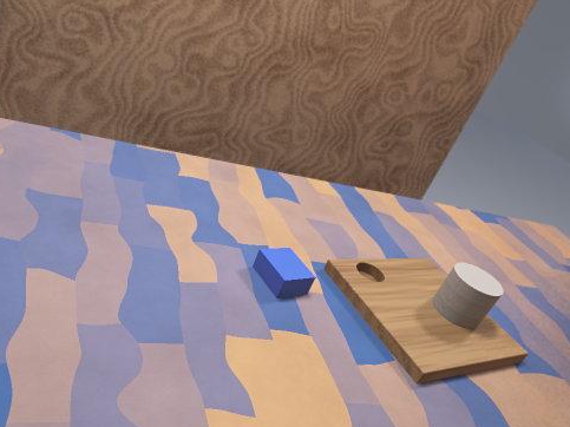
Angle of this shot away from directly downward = 64°
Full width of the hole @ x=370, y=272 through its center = 2.6 centimetres
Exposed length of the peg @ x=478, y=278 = 3.6 centimetres
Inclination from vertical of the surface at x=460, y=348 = 90°
